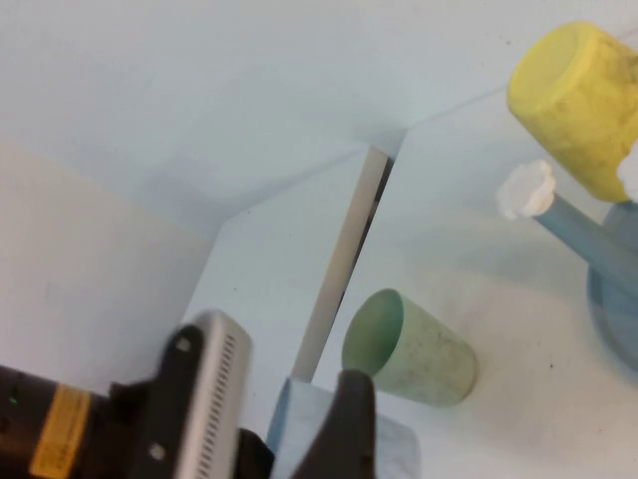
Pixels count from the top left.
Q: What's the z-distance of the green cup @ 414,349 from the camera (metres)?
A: 0.378 m
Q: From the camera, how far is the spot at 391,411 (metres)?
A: 0.485 m
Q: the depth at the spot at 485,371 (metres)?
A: 0.419 m
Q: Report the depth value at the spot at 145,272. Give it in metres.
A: 1.051 m
